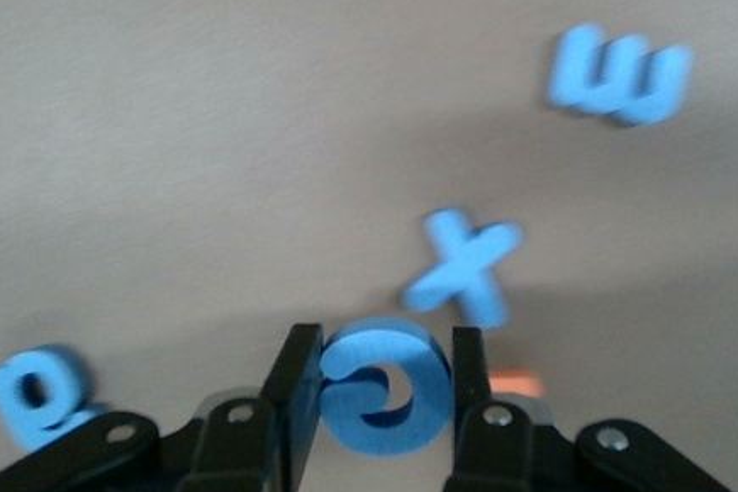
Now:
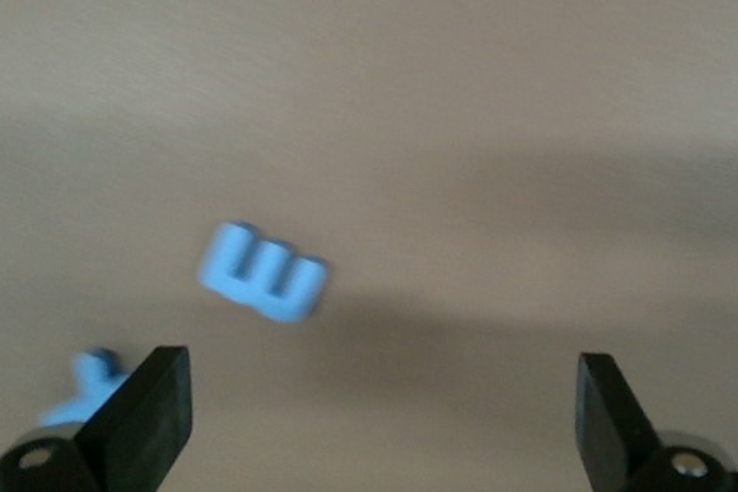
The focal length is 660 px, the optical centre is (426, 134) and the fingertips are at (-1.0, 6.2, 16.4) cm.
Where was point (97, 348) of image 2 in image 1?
[452, 209]
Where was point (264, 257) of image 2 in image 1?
[619, 56]
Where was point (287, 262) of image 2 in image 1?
[647, 53]
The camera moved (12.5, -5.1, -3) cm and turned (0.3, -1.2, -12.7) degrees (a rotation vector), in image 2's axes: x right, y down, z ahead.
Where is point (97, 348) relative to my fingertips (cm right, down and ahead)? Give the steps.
Same point in image 1: (452, 209)
Lens distortion: small
Corrected for the turn = (452, 209) rotated by (-0.3, 1.2, 12.7) degrees = (448, 218)
Parallax in x = 448 − 97 = 351 px
Pixels from centre = 448 − 426 = 22 px
Depth = (focal length × move right − pixels from centre × move ahead) ÷ parallax = (660 × 12.5 − 22 × (-3)) ÷ 351 = (8250 − (-66)) ÷ 351 = 8316 ÷ 351 = 23.7 cm
Right of the camera = (x − centre x) × depth ÷ focal length = (97 − 426) × 23.7 ÷ 660 = -11.8 cm
Down from the camera = (y − centre y) × depth ÷ focal length = (348 − 134) × 23.7 ÷ 660 = 7.7 cm
From the fingertips = (right, down, depth) − fingertips = (-11.8, 7.7, 23.7) − (-1.0, 6.2, 16.4) = (-10.8, 1.5, 7.3) cm
Would closing now pinch that exact spot? no
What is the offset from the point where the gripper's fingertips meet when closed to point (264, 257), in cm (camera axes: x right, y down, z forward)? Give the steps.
Same point in image 1: (619, 56)
Lens distortion: small
Corrected for the turn = (619, 56) rotated by (-0.3, 1.2, 12.7) degrees = (646, 105)
Parallax in x = 646 − 264 = 382 px
Pixels from centre = 646 − 426 = 220 px
Depth = (focal length × move right − pixels from centre × move ahead) ÷ parallax = (660 × 12.5 − 220 × (-3)) ÷ 382 = (8250 − (-660)) ÷ 382 = 8910 ÷ 382 = 23.3 cm
Right of the camera = (x − centre x) × depth ÷ focal length = (264 − 426) × 23.3 ÷ 660 = -5.7 cm
Down from the camera = (y − centre y) × depth ÷ focal length = (257 − 134) × 23.3 ÷ 660 = 4.3 cm
From the fingertips = (right, down, depth) − fingertips = (-5.7, 4.3, 23.3) − (-1.0, 6.2, 16.4) = (-4.7, -1.9, 6.9) cm
Would closing now pinch that exact spot? no
